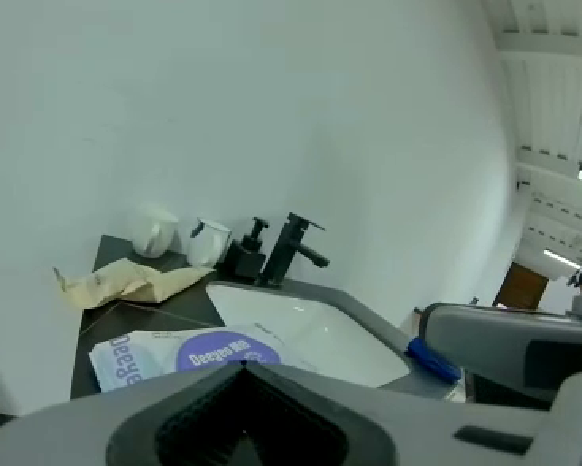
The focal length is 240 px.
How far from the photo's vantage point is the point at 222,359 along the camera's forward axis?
19.2 cm

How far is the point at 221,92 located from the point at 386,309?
3.981 feet

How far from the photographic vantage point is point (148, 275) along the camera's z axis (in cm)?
26.9

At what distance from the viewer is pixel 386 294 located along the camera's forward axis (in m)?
1.130

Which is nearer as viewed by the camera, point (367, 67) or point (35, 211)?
point (35, 211)

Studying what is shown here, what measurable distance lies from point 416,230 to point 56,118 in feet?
4.184

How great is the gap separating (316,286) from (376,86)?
0.633 meters

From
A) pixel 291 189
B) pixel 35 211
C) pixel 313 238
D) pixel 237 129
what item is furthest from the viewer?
pixel 313 238

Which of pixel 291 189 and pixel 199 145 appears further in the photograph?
pixel 291 189

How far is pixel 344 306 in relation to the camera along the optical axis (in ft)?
2.323

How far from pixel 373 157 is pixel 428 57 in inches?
20.67

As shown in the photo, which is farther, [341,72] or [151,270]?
[341,72]

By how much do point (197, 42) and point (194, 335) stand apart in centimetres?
48.6

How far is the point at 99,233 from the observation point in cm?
35.5

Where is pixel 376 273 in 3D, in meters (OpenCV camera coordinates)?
(0.359, 0.164, 0.994)

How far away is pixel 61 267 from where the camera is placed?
1.053 ft

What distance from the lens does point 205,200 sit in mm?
467

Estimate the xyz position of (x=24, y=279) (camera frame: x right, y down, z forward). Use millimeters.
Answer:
(-502, 85, 277)

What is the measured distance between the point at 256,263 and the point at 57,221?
1.350ft

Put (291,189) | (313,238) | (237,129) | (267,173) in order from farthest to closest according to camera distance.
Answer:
1. (313,238)
2. (291,189)
3. (267,173)
4. (237,129)

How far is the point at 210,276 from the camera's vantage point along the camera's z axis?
0.438 meters

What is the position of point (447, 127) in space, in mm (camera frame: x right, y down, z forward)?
(730, -477, 1005)

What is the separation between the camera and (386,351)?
0.532 metres
